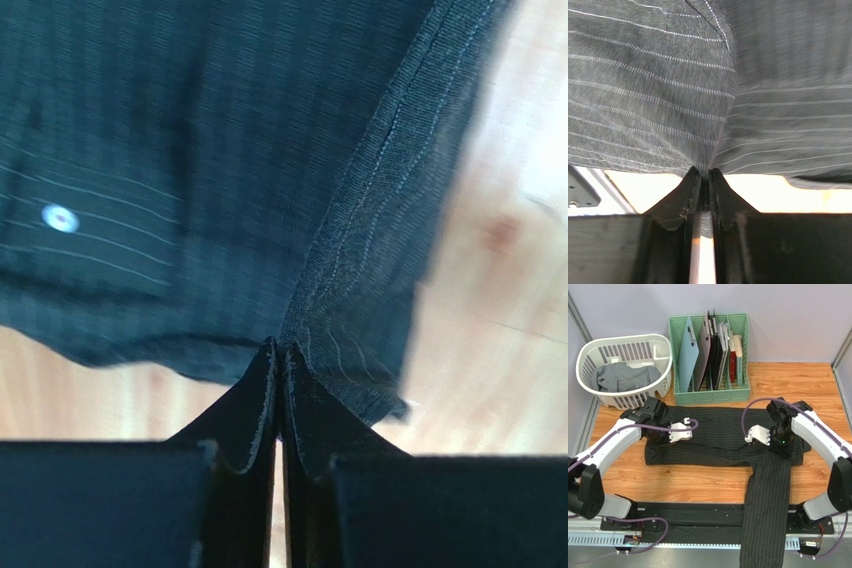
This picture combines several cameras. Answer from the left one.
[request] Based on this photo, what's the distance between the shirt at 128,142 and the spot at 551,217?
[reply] 167 mm
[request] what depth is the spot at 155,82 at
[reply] 190 mm
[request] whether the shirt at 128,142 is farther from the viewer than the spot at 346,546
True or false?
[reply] true
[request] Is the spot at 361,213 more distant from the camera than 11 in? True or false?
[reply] false
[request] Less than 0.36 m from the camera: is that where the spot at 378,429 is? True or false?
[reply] true
